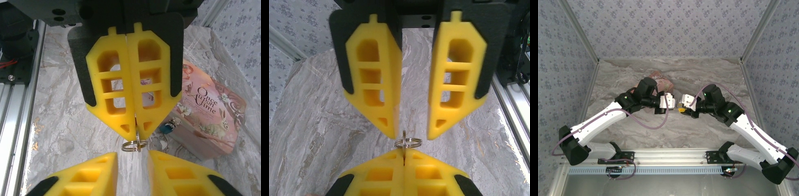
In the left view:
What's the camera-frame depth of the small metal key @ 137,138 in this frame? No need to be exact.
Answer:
9 cm
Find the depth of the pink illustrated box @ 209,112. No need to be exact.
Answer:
36 cm
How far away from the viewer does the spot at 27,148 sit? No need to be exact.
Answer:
31 cm
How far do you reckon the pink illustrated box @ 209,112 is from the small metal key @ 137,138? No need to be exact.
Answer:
32 cm
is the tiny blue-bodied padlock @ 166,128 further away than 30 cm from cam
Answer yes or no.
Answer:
yes
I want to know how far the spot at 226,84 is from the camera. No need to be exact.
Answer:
56 cm
